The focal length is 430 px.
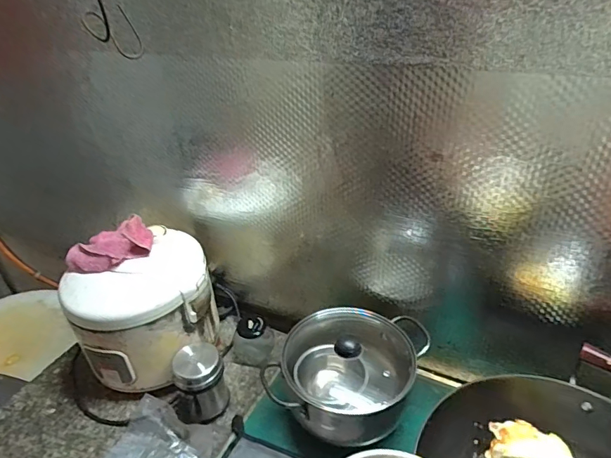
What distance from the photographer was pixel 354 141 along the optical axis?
26.72 inches

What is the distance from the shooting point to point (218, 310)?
0.998m

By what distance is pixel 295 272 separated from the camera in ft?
3.043

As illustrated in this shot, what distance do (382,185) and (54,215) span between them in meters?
1.107

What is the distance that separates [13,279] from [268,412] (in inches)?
44.76

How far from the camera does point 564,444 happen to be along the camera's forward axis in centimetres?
57.8

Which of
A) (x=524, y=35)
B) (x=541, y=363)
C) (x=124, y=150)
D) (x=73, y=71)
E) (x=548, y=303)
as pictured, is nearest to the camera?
(x=524, y=35)

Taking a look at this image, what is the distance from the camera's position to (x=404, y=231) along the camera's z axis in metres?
0.728

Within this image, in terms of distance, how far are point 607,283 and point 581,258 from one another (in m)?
0.049

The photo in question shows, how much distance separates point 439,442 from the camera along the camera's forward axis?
2.134 ft

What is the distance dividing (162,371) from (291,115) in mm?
528

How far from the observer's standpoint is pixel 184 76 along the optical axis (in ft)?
2.547

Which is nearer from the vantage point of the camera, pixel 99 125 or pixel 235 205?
pixel 235 205

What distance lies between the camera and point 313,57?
25.33 inches

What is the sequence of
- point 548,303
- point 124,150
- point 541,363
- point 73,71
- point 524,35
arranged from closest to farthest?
point 524,35
point 548,303
point 541,363
point 73,71
point 124,150

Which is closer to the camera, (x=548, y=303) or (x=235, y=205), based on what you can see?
(x=548, y=303)

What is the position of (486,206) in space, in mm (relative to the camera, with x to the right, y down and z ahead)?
(267, -33, 638)

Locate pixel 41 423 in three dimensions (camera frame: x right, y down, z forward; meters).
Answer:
(-0.502, 0.369, 0.822)

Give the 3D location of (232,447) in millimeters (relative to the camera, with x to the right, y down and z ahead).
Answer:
(-123, 369, 728)

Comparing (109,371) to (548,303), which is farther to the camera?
(109,371)

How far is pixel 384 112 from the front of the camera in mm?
633

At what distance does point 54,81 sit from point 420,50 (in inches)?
31.85

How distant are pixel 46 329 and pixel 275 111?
0.910 m
